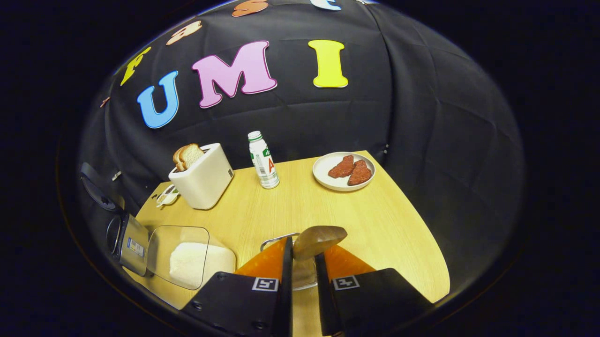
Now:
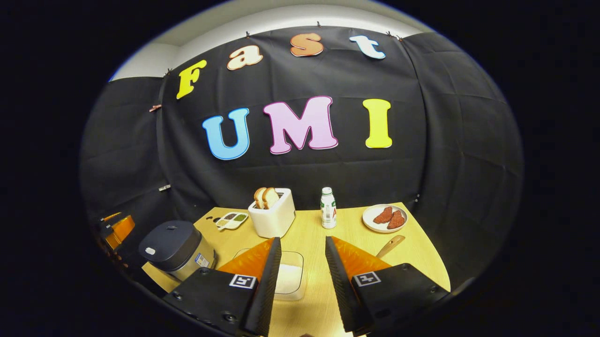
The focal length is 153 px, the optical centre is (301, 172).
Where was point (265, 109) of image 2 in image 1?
[194, 66]
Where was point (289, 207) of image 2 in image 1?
[219, 165]
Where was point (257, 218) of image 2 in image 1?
[178, 185]
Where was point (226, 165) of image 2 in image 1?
[161, 134]
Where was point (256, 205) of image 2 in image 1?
[177, 169]
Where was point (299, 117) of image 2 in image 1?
[229, 64]
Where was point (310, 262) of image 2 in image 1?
[243, 239]
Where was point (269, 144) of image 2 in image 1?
[199, 99]
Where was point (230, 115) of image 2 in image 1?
[161, 82]
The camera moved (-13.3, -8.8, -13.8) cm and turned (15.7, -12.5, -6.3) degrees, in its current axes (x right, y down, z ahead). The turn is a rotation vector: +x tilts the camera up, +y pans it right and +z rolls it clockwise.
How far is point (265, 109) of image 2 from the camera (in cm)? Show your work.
Match in image 1: (194, 66)
Lens distortion: too large to triangulate
Depth ≈ 75.3 cm
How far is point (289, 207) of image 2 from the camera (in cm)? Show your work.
Match in image 1: (219, 165)
Lens distortion: too large to triangulate
Depth ≈ 68.6 cm
